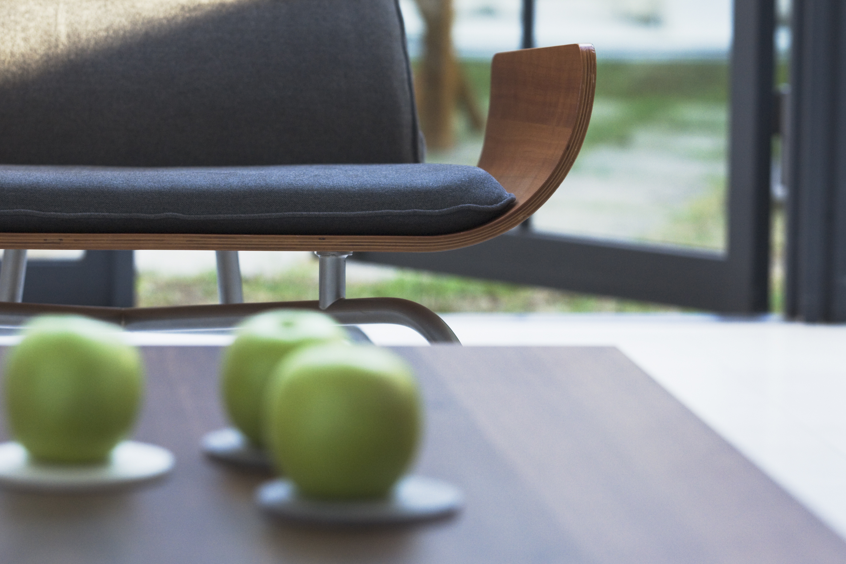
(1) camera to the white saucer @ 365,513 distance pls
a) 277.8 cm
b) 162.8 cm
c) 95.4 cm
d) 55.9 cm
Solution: c
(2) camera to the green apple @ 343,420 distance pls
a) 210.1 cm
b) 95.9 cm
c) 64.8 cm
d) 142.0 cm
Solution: b
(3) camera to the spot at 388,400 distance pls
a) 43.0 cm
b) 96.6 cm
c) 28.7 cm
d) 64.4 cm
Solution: b
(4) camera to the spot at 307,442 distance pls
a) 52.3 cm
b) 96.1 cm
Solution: b
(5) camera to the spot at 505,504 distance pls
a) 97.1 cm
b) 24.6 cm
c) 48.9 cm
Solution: a
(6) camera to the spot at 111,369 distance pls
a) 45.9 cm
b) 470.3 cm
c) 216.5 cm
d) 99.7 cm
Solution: d
